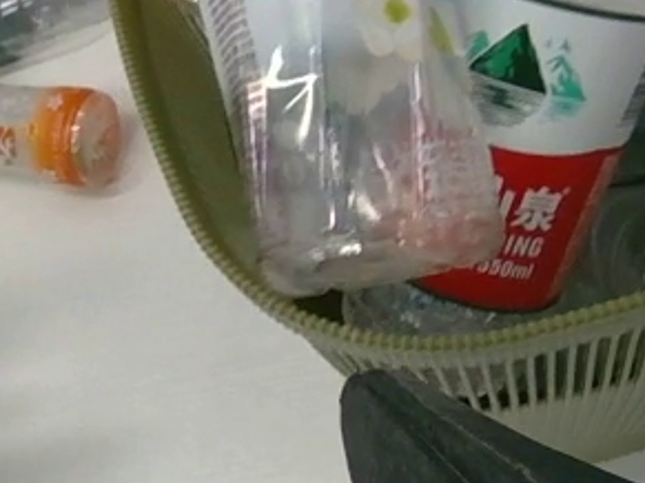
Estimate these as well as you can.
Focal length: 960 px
Need to know the nearer one: the point at (637, 333) or the point at (329, 69).
A. the point at (329, 69)
B. the point at (637, 333)
Answer: A. the point at (329, 69)
Q: distance between the point at (637, 333) and the point at (329, 69)?
A. 17.0 centimetres
B. 11.1 centimetres
Answer: B. 11.1 centimetres
am i right that the point at (344, 253) is further from camera than the point at (366, 477)
A. No
B. Yes
Answer: B. Yes
